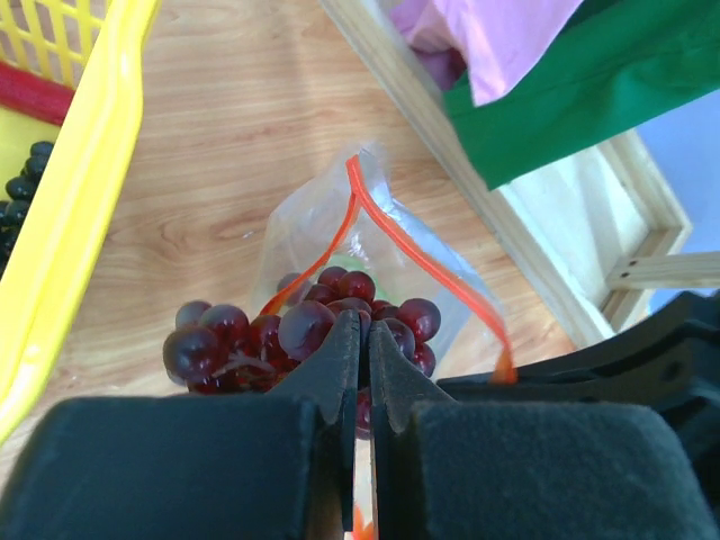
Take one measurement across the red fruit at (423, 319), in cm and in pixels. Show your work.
True size ≈ 1.8 cm
Endpoints: (407, 300), (435, 333)
Size in pixels = sqrt((435 - 407)^2 + (333 - 300)^2) = 43 px
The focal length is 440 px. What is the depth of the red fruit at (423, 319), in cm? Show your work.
Depth = focal length * true size / size in pixels = 440 * 1.8 / 43 = 18.4 cm
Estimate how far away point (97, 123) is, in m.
0.14
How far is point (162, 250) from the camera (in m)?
0.37
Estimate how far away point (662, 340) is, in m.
0.15
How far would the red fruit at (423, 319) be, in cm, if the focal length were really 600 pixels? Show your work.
Depth = focal length * true size / size in pixels = 600 * 1.8 / 43 = 25.1 cm
